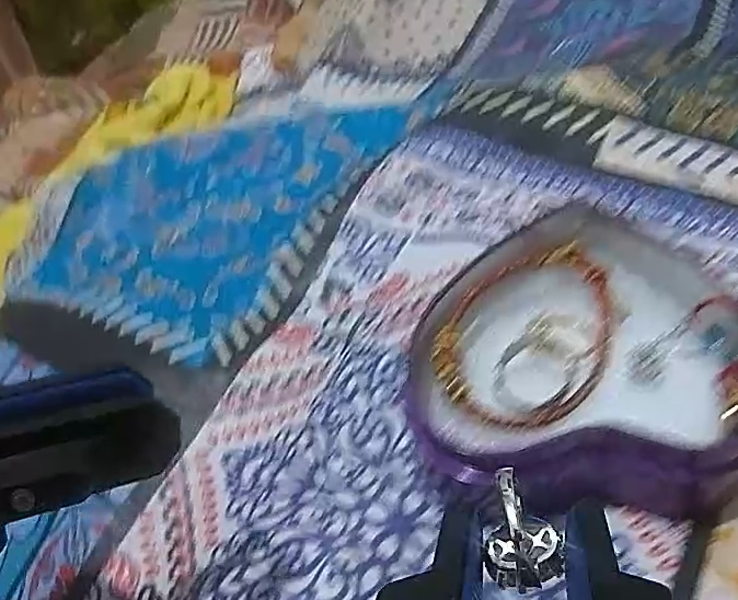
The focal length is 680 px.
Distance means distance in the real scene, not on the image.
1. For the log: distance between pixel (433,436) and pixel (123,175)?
27.9 cm
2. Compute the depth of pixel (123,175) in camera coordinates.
36.9 cm
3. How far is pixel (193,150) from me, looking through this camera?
36.2 cm
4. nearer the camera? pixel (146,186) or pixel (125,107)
pixel (146,186)
